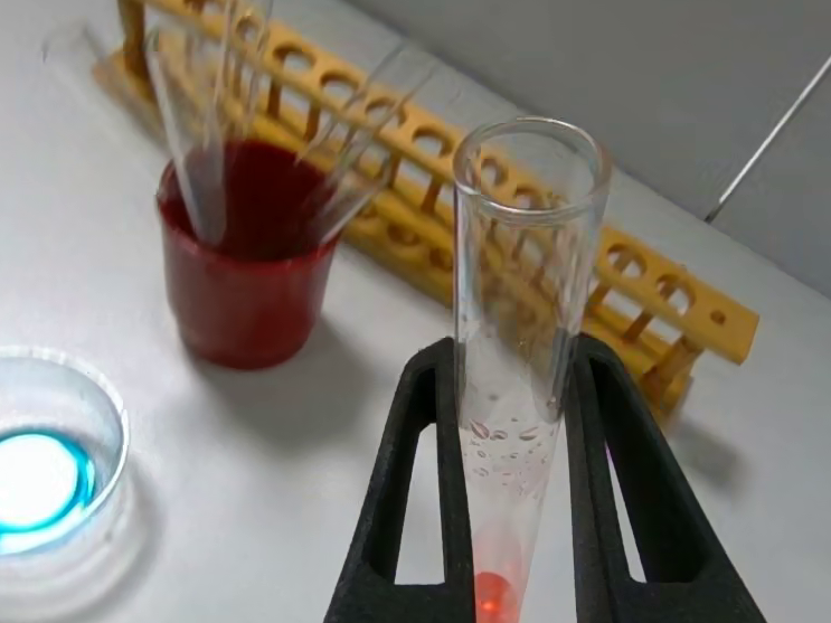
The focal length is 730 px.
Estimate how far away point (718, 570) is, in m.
0.093
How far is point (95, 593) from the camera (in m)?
0.300
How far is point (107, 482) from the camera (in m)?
0.323
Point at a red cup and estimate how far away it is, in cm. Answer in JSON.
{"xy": [248, 280], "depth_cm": 30.7}
